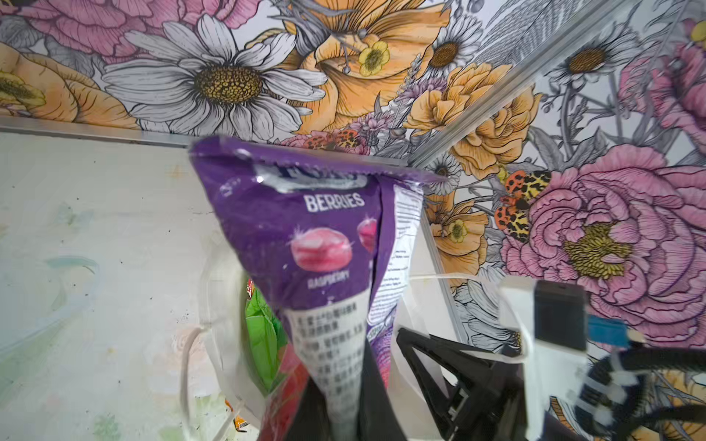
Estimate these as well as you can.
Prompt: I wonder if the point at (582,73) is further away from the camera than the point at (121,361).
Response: yes

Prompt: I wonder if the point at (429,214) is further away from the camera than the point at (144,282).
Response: yes

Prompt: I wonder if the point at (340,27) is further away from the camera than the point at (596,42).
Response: no

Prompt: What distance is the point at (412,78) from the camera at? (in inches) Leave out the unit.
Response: 20.0

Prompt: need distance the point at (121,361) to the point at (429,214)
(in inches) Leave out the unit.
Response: 29.9

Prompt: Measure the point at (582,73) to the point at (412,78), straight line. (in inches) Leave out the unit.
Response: 12.6

